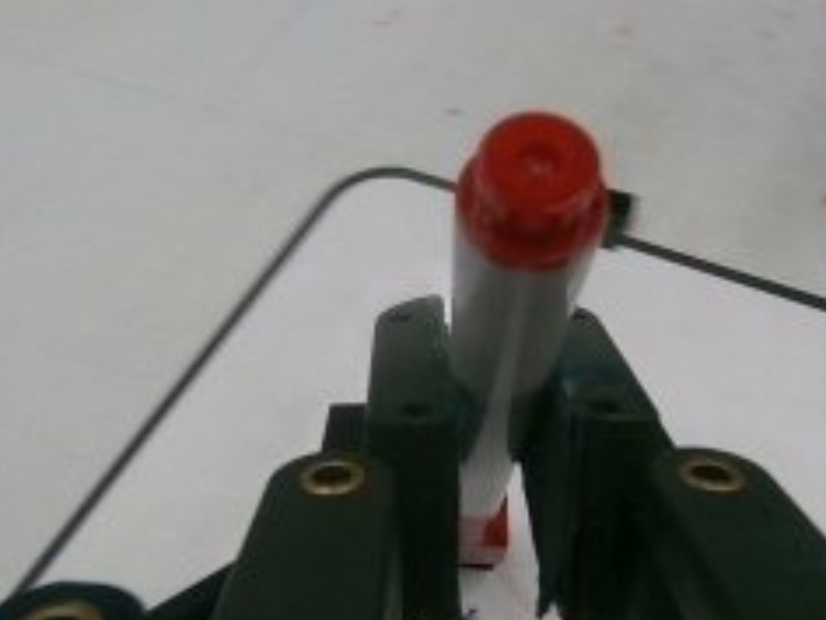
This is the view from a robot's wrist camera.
- the red cap grasp width: 1.4 cm
